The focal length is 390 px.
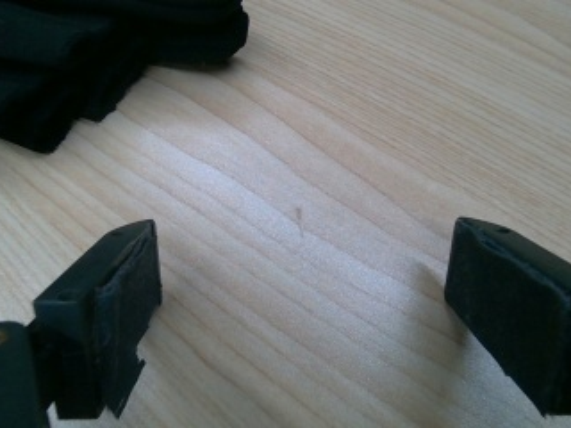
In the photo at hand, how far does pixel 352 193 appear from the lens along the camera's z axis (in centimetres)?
12.0

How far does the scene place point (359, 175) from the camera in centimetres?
12.3

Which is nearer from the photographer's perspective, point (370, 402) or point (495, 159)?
point (370, 402)

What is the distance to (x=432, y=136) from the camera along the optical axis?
0.132 meters

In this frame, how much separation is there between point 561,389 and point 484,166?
3.13 inches

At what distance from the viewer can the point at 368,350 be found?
0.098 metres

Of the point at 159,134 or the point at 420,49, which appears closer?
the point at 159,134

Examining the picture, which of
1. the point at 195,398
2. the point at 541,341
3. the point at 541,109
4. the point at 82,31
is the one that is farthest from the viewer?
the point at 541,109

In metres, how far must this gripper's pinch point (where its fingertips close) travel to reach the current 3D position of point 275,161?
0.027

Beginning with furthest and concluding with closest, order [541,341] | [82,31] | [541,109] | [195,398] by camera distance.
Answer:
1. [541,109]
2. [82,31]
3. [195,398]
4. [541,341]

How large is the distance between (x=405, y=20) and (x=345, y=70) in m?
0.042

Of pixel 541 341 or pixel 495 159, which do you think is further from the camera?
pixel 495 159

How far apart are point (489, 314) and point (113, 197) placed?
10.3cm

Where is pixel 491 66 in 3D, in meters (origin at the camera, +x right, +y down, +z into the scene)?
(0.078, -0.056, 0.150)

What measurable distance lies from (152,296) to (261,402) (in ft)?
0.117

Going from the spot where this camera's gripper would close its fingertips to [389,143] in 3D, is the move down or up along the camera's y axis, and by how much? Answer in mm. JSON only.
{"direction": "up", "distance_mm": 30}

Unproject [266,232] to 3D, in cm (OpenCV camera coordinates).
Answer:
(-0.6, 0.5, 11.2)

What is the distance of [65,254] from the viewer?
4.20 inches

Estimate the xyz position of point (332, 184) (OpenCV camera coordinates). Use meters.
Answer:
(0.015, -0.009, 0.121)

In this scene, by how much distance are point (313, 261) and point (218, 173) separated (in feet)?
0.134

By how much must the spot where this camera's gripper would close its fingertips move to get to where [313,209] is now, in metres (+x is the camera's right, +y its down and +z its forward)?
(0.004, -0.008, 0.004)

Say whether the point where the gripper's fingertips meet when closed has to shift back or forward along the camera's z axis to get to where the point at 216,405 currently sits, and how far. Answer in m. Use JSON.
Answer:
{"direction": "back", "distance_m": 0.023}

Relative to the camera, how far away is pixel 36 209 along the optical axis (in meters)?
0.113

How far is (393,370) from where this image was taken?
0.096 metres

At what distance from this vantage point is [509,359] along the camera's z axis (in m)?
0.072

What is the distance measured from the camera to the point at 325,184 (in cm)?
12.1

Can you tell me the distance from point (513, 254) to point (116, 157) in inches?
4.40
